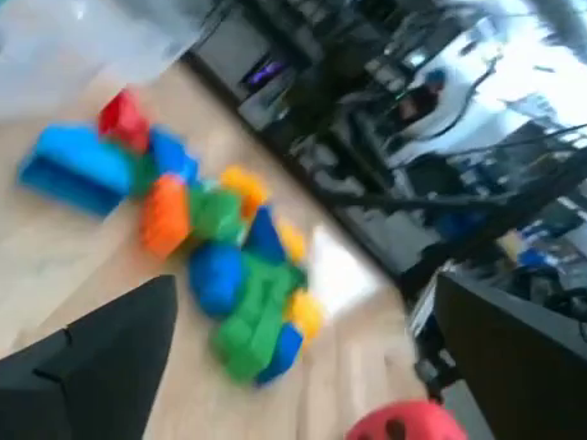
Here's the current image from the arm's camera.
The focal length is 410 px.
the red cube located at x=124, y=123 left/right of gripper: Left.
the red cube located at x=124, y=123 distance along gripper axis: 253 mm.
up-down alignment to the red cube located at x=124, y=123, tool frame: Up: 10 mm.
